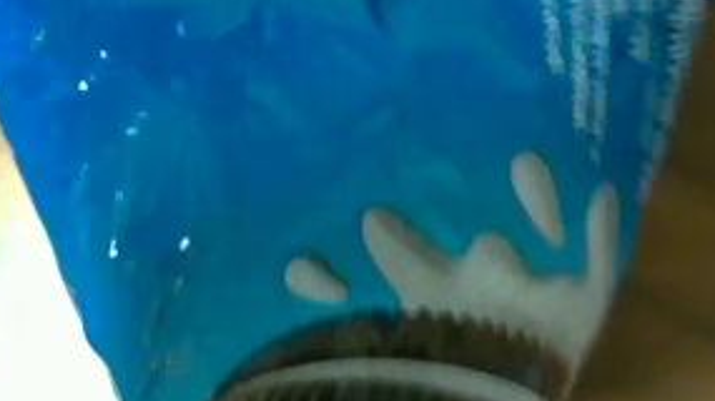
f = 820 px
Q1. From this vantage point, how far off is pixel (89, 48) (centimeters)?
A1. 7.6 centimeters

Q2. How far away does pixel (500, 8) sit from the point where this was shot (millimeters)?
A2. 73 millimeters

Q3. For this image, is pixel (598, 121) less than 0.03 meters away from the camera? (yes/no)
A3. No

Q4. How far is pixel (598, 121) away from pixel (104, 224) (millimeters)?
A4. 45 millimeters

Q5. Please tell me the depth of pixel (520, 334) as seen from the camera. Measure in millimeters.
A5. 66 millimeters

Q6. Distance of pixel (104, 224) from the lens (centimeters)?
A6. 7.2 centimeters

